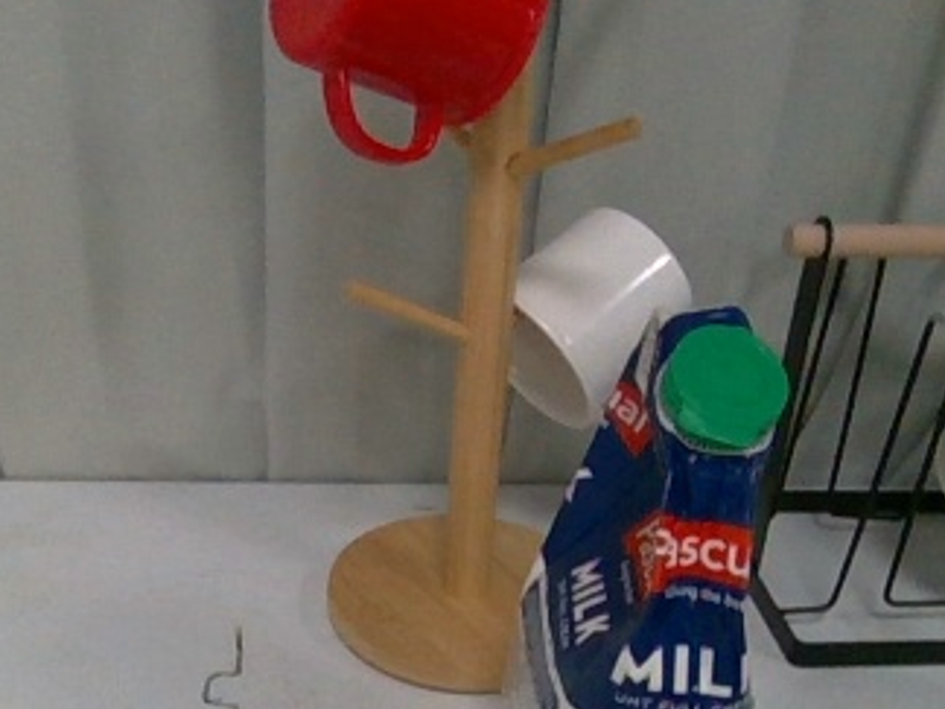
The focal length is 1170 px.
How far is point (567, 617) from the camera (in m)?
0.347
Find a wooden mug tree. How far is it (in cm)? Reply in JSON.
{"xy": [421, 590], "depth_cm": 52.9}
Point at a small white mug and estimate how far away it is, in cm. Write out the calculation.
Pixel: (590, 287)
Edge pixels: (520, 391), (649, 229)
Apparent span = sqrt((649 - 520)**2 + (391 - 229)**2) = 207 px
Real span ~ 8.7 cm
Depth = focal length * real span / apparent span = 1170 * 8.7 / 207 = 49.2 cm
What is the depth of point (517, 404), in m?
0.605
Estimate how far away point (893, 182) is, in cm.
54.4
